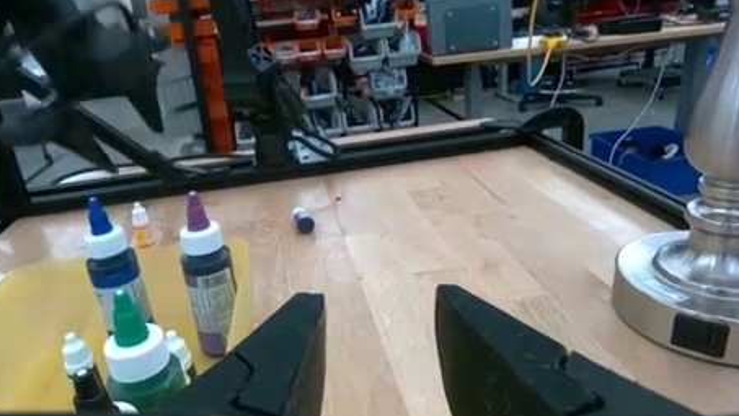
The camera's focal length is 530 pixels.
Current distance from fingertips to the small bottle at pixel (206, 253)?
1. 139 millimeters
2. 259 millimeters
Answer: 2.
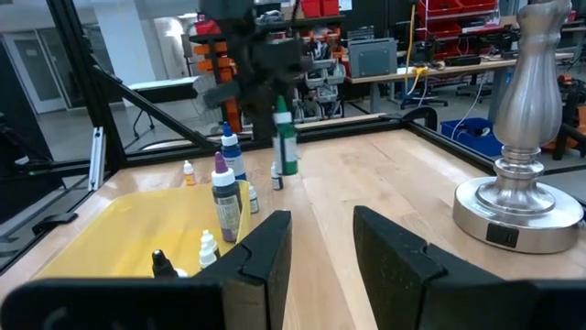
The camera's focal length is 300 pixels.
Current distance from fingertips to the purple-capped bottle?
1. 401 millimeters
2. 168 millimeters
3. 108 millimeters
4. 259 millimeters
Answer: 4.
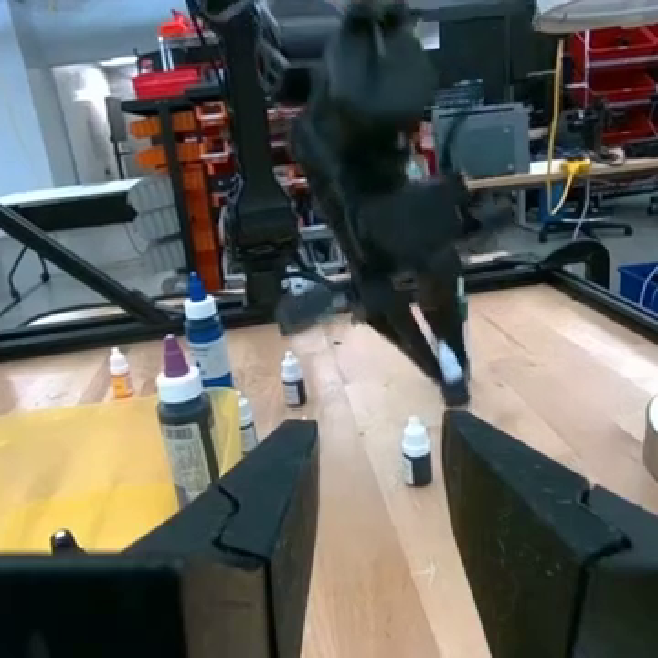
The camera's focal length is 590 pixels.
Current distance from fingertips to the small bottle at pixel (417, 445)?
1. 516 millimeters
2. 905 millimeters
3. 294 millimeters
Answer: 3.
